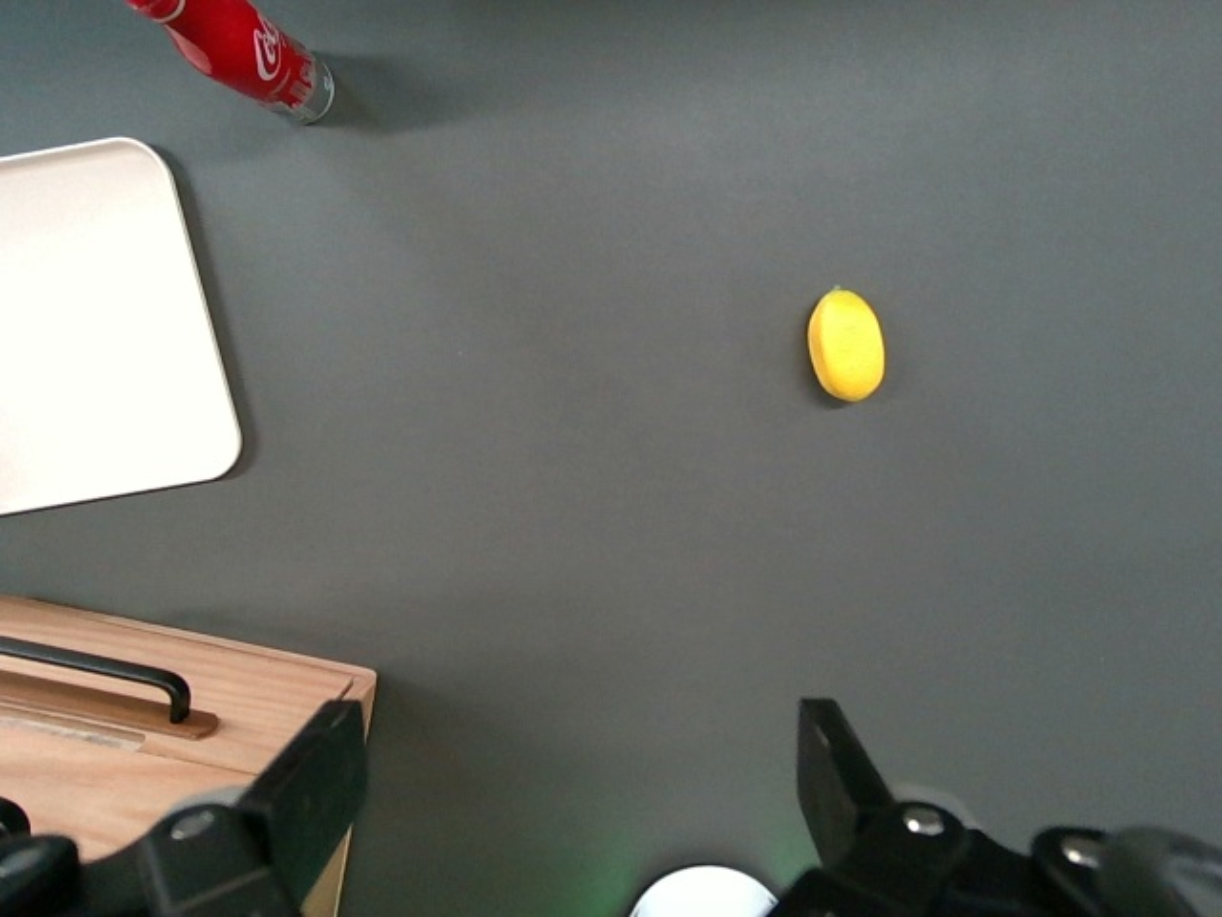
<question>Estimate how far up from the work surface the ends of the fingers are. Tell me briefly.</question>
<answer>The tips are 0.444 metres up.</answer>
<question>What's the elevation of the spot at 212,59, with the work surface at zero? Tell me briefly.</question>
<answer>Its height is 0.113 metres.</answer>
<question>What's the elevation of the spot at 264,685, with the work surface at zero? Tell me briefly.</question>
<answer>Its height is 0.063 metres.</answer>
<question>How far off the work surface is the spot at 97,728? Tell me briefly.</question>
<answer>It's 0.150 metres up.</answer>
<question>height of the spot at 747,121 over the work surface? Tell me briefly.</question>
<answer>Its height is 0.000 metres.</answer>
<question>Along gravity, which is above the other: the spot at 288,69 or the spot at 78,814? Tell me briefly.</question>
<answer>It's the spot at 78,814.</answer>
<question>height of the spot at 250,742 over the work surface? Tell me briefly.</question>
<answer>Its height is 0.135 metres.</answer>
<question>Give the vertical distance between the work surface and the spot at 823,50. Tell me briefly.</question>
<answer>It's 0.000 metres up.</answer>
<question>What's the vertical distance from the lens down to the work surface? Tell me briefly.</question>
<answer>The camera is at 0.586 metres.</answer>
